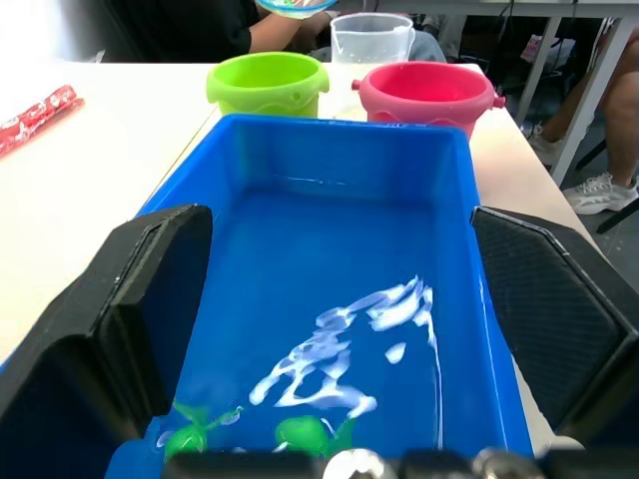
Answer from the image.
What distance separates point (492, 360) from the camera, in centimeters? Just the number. 11.3
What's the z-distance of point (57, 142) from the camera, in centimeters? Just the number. 48.4
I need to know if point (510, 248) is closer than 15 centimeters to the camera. yes
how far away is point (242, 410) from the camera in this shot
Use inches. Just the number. 7.5
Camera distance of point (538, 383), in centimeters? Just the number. 7.2
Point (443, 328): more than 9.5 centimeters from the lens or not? yes
